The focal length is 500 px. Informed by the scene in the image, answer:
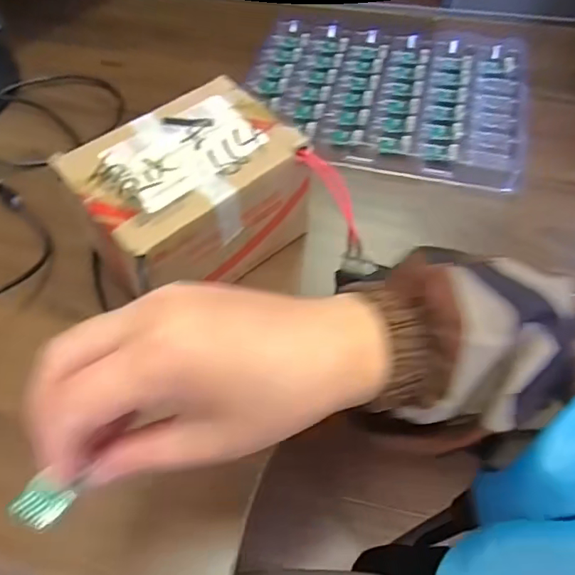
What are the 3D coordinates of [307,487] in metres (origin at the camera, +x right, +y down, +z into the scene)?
(0.042, 0.412, 1.035)

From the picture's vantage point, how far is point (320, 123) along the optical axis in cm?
47.4

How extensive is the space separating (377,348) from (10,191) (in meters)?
0.38

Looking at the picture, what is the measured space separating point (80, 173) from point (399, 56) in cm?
36.7

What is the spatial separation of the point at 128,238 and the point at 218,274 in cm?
8.1

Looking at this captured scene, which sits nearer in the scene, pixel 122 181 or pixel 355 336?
pixel 355 336

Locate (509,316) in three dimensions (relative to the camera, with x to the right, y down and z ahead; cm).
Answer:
(8.6, 1.1, 19.4)

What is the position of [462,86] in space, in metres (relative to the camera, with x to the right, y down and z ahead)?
(0.173, -0.199, 0.498)

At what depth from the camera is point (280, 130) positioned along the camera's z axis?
1.135ft

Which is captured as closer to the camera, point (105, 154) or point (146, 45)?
point (105, 154)

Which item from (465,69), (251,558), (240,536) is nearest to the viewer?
(240,536)

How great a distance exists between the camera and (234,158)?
1.093 ft

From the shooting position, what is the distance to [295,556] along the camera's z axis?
1051mm

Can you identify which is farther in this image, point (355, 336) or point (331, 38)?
point (331, 38)

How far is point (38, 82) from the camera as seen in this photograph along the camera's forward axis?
0.52 meters

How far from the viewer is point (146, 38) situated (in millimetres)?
582

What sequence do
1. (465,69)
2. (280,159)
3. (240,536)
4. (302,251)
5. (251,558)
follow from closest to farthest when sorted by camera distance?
(240,536) → (280,159) → (302,251) → (465,69) → (251,558)

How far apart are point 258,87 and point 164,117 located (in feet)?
0.61

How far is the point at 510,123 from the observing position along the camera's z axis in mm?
461

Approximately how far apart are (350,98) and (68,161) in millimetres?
286

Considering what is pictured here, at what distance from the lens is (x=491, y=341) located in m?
0.19

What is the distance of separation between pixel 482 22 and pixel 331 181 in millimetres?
386

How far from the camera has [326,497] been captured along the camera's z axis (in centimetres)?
102.4
